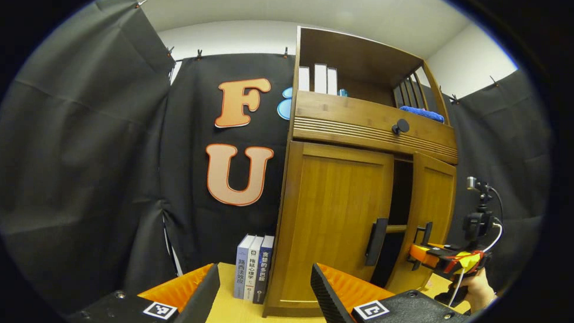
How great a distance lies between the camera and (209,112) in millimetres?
892

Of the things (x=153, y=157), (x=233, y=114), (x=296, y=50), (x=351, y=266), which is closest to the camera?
(x=351, y=266)

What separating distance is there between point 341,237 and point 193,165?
0.790 m

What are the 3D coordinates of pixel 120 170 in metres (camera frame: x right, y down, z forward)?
(-0.642, 0.024, 0.514)

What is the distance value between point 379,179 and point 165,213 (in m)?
0.940

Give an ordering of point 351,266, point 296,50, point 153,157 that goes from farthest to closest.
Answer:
point 153,157
point 296,50
point 351,266

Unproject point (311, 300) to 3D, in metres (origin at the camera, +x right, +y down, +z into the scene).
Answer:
(0.088, 0.445, 0.394)

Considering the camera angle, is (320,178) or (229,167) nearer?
(320,178)

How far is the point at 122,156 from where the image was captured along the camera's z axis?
52.6 centimetres

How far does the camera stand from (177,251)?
30.64 inches

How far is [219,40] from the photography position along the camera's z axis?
97.4 cm

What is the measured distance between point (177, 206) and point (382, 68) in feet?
4.311

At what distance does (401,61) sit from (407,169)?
631mm

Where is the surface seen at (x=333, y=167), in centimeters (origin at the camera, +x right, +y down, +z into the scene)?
(11.2, 1.4, 44.5)

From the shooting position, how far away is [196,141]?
0.883 metres

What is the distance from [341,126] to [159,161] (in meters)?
0.838

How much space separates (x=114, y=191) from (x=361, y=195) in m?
0.838

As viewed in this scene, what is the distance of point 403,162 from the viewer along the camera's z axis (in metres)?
0.470

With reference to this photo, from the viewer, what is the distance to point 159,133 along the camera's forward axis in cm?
78.0

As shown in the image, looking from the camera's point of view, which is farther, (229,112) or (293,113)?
(229,112)

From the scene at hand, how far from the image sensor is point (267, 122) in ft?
2.930

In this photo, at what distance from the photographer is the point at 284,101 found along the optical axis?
0.919 m

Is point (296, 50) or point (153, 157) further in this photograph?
point (153, 157)
